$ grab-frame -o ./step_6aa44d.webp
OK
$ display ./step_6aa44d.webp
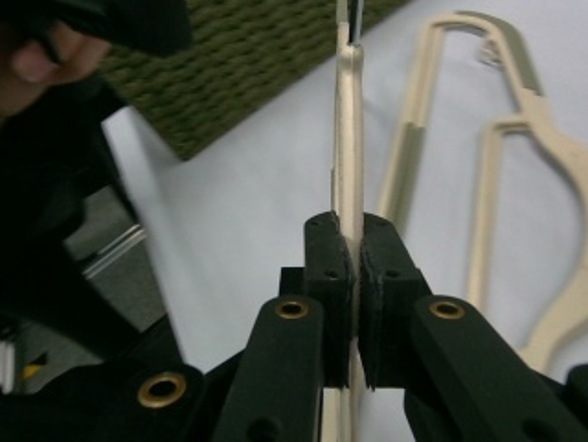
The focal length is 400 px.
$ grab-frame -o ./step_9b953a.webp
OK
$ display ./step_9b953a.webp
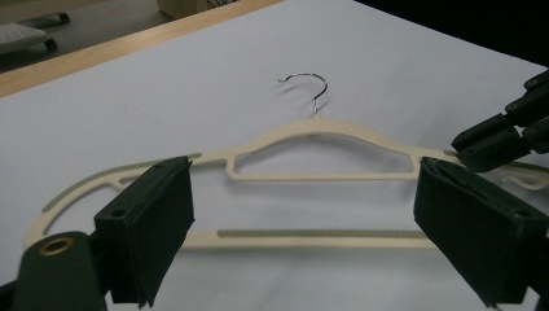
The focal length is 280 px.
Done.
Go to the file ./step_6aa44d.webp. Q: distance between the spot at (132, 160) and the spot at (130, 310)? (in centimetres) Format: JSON {"estimate_cm": 90}
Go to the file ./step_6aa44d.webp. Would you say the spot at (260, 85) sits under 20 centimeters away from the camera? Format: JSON {"estimate": false}
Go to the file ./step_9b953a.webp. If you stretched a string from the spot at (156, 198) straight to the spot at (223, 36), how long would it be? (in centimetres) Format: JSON {"estimate_cm": 38}
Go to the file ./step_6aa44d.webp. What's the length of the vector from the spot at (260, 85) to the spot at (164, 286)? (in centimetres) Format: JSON {"estimate_cm": 19}
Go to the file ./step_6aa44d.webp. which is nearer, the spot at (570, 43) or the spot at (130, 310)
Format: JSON {"estimate": "spot at (570, 43)"}
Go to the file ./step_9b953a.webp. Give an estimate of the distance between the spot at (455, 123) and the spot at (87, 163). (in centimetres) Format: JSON {"estimate_cm": 36}
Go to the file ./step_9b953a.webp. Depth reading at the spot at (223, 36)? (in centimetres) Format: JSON {"estimate_cm": 40}
